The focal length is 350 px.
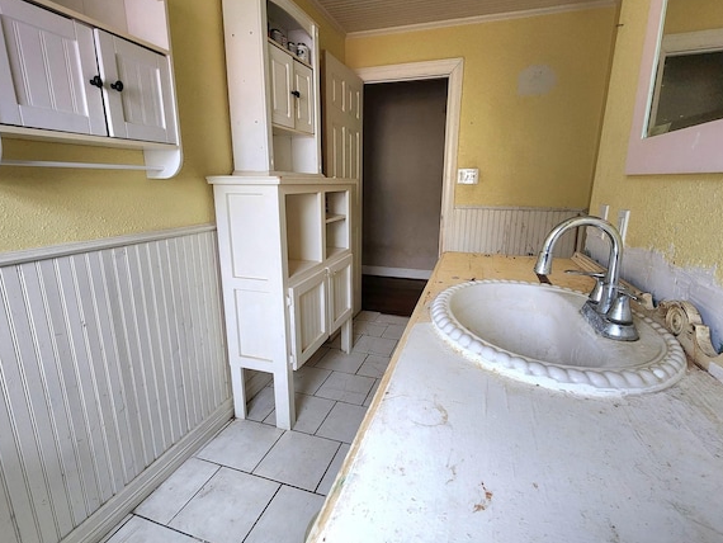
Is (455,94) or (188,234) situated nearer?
(188,234)

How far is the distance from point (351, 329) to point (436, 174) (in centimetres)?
230

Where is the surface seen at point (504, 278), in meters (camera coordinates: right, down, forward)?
(0.45, 0.02, 1.08)

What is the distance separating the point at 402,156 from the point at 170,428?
351 cm

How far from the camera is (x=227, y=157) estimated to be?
1.61 meters

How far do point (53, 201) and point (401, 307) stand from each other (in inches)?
105

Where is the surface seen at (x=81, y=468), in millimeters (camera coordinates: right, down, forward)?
(-865, 610, 1094)

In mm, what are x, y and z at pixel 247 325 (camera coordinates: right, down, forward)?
(-527, 250, 1624)

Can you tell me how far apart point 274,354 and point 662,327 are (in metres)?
1.39

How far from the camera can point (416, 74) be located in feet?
8.50

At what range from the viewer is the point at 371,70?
2690 mm

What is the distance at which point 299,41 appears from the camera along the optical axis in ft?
6.18

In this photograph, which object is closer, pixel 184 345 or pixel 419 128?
pixel 184 345

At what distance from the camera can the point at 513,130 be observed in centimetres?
250

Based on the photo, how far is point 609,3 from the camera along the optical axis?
7.08ft

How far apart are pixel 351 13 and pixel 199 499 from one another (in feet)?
9.37

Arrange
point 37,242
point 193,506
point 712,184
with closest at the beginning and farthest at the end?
point 712,184, point 37,242, point 193,506

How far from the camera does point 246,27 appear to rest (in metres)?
1.46

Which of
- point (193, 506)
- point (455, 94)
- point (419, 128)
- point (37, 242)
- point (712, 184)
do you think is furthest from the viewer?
point (419, 128)

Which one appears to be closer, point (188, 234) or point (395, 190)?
point (188, 234)

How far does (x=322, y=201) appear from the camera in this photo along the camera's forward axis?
185 cm

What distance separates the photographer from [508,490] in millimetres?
361

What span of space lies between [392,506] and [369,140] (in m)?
4.15
